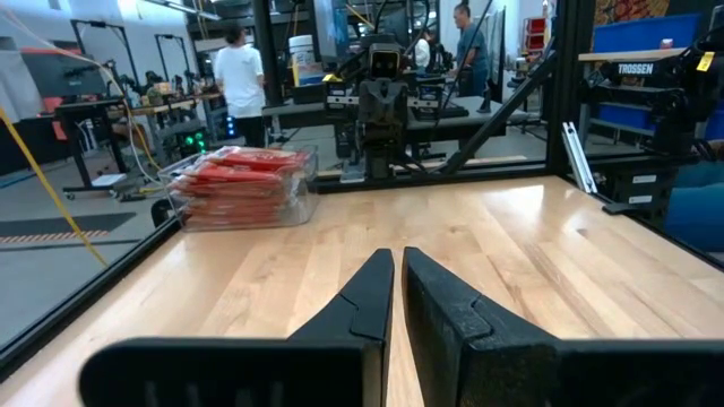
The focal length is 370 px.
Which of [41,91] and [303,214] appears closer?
[303,214]

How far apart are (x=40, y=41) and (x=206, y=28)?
5.693 feet

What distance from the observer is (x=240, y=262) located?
51.0cm

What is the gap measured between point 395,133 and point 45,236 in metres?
3.574

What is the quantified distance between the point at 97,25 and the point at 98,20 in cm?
8.2

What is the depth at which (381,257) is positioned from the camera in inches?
3.94

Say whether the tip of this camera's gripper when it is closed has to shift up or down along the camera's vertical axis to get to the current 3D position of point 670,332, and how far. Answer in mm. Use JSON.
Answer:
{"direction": "down", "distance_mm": 90}

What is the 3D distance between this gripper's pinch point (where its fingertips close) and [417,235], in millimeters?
436

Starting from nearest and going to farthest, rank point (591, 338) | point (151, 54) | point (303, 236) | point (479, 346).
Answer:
point (479, 346), point (591, 338), point (303, 236), point (151, 54)

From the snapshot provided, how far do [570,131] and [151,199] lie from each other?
3.937 meters

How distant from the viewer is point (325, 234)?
57.4 centimetres

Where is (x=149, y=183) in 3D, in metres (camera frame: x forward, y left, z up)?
(4.082, 2.411, 0.263)

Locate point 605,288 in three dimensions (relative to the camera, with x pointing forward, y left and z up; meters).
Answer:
(0.379, -0.251, -0.085)

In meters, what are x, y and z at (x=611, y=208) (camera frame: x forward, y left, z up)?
(0.554, -0.375, -0.002)

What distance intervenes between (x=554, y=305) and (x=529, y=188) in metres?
0.366

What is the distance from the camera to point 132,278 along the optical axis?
0.496 metres

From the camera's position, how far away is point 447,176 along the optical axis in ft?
2.440

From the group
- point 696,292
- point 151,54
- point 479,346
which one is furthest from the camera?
point 151,54

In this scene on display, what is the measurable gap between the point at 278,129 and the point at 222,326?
0.875m

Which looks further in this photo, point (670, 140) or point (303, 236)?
point (670, 140)

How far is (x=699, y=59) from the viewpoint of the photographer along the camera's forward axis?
2.061 feet

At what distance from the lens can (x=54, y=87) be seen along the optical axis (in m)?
3.849

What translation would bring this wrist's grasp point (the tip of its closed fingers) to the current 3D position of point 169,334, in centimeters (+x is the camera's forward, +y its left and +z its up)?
(26.8, 21.3, -11.3)

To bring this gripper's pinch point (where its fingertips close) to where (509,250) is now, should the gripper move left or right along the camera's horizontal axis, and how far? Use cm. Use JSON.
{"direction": "right", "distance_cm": 17.8}

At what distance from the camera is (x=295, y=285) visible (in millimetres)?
444

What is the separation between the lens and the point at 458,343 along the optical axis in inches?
2.38

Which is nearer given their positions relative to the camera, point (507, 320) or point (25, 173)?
point (507, 320)
